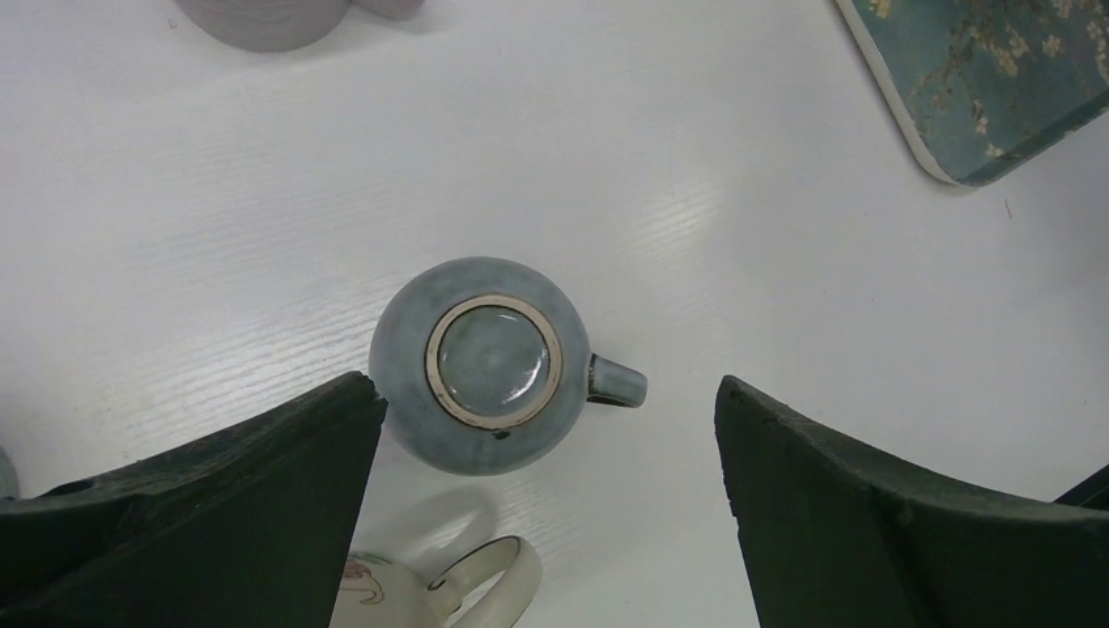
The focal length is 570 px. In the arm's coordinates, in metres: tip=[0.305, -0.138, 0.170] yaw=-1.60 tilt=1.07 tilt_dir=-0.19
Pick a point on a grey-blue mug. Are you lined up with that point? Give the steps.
Grey-blue mug: pixel (487, 372)
Where the gripper would land if lowered vertically: (498, 392)
Gap right in the picture ~ -0.004 m
Gap up in the picture ~ 0.007 m
Picture right, in the arm's axes = (cos(yaw), sin(yaw)) = (cos(-1.60), sin(-1.60)) = (-0.029, -1.000)
Picture up, in the arm's axes = (-sin(yaw), cos(yaw)) = (1.000, -0.029)
Move = gap right * picture right + gap up * picture up = -0.004 * (-0.029, -1.000) + 0.007 * (1.000, -0.029) = (0.007, 0.004) m
Goal = tip + move = (0.305, -0.138) + (0.007, 0.004) = (0.312, -0.134) m
Length of the move = sqrt(0.007**2 + 0.004**2) = 0.008 m
Lined up (within 0.02 m)? 0.008 < 0.02, so yes
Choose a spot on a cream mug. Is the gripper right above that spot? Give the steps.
Cream mug: pixel (386, 598)
Where the gripper would land if lowered vertically: (498, 392)
Gap right in the picture ~ -0.039 m
Gap up in the picture ~ -0.082 m
Picture right, in the arm's axes = (cos(yaw), sin(yaw)) = (cos(-1.60), sin(-1.60)) = (-0.029, -1.000)
Picture up, in the arm's axes = (-sin(yaw), cos(yaw)) = (1.000, -0.029)
Move = gap right * picture right + gap up * picture up = -0.039 * (-0.029, -1.000) + (-0.082) * (1.000, -0.029) = (-0.081, 0.041) m
Goal = tip + move = (0.305, -0.138) + (-0.081, 0.041) = (0.224, -0.097) m
Length of the move = sqrt((-0.081)**2 + 0.041**2) = 0.091 m
Lined up (within 0.02 m)? 0.091 >= 0.02, so no
